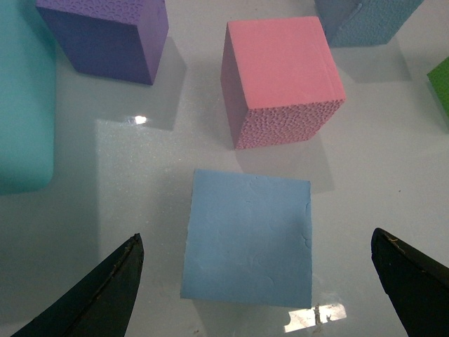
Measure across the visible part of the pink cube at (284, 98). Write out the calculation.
Real size ≈ 8.1 cm
Opposite edges: (274, 19), (290, 142)
Apparent size = √((290 - 274)² + (142 - 19)²) = 124 px
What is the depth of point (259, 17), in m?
0.252
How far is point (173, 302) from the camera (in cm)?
17.2
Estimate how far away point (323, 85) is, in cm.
15.7
